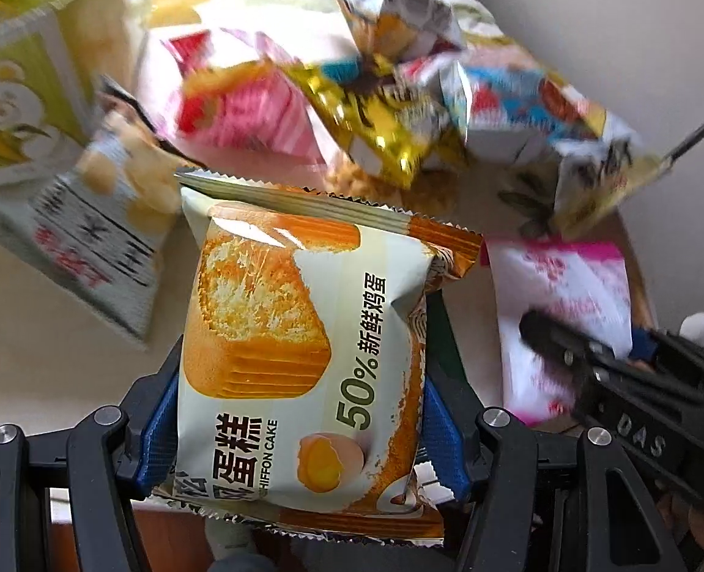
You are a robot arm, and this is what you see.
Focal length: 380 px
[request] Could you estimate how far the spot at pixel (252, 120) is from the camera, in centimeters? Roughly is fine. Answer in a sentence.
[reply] The camera is separated from the spot at pixel (252, 120) by 21 centimeters.
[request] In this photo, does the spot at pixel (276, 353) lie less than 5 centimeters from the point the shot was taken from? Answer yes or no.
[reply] no
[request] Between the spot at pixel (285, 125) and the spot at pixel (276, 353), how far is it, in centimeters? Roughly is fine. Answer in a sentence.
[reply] The spot at pixel (276, 353) and the spot at pixel (285, 125) sit about 17 centimeters from each other.
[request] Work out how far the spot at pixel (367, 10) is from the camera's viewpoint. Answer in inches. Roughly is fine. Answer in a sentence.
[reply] In this image, the depth of the spot at pixel (367, 10) is roughly 9 inches.
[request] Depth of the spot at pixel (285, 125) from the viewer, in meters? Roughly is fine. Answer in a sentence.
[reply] The spot at pixel (285, 125) has a depth from the camera of 0.21 meters.
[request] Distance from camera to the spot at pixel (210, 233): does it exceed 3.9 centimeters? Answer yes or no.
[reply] yes
